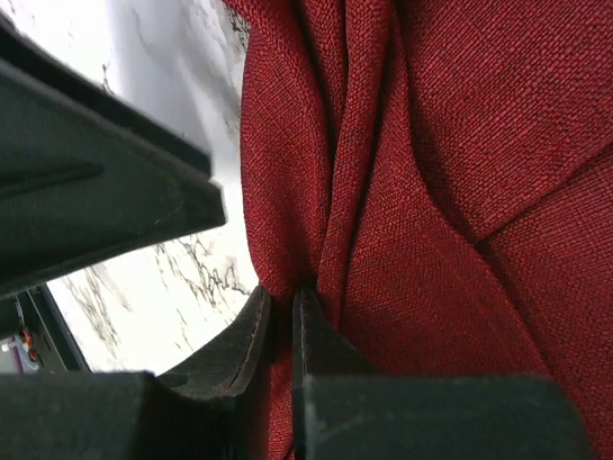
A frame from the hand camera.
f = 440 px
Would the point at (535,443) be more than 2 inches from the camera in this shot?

Nope.

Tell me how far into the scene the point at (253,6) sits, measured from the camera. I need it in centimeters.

Somewhere near 11.1 centimeters.

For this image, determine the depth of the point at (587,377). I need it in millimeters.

Close to 99 millimeters.

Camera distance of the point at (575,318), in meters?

I'd say 0.098 meters.

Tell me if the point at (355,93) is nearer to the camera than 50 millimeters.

Nope.

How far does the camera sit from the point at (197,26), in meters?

Looks like 0.162 meters.

